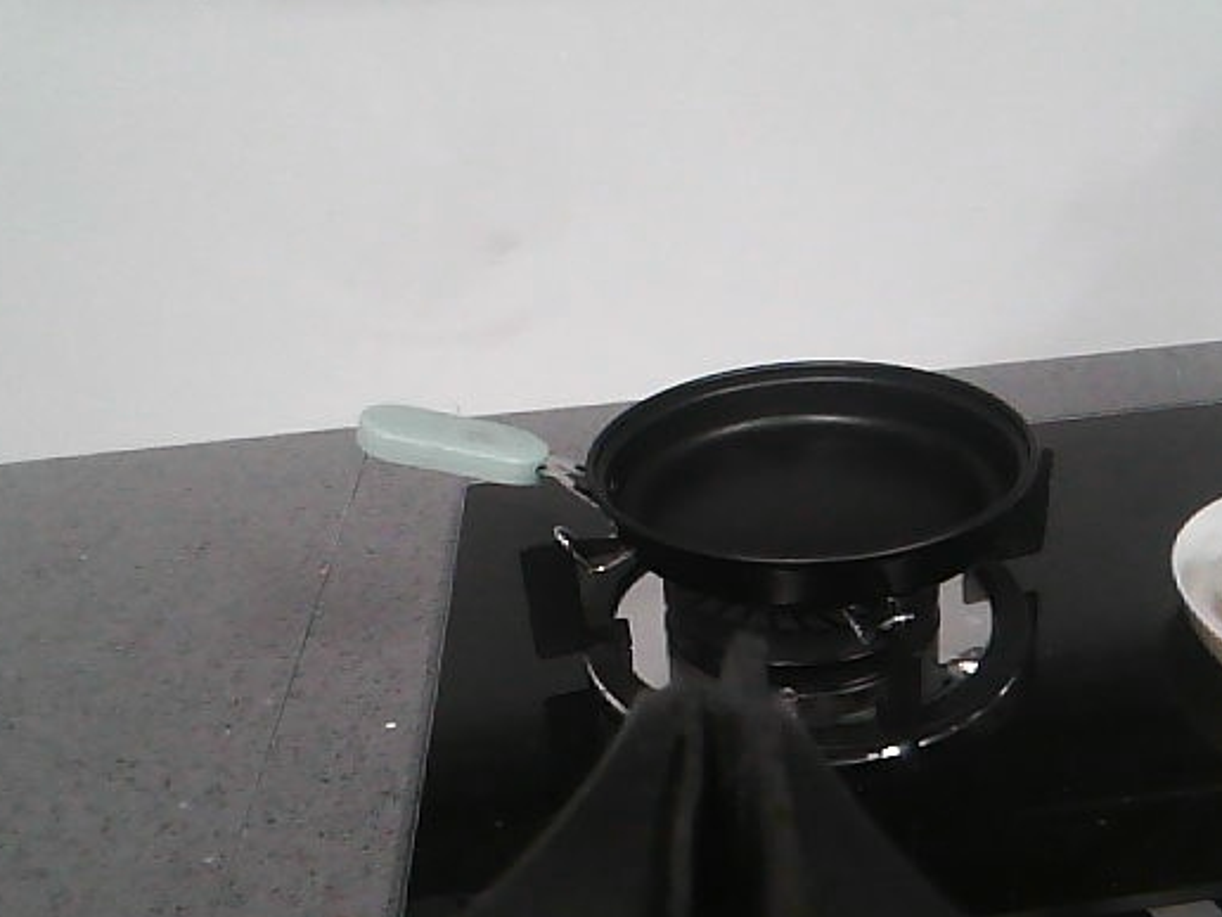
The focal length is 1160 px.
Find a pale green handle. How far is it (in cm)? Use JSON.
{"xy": [408, 434], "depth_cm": 39.2}
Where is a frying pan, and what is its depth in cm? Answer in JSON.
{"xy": [787, 482], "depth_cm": 46.7}
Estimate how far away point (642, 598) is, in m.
0.480
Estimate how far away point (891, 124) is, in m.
0.651
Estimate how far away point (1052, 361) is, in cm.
72.5
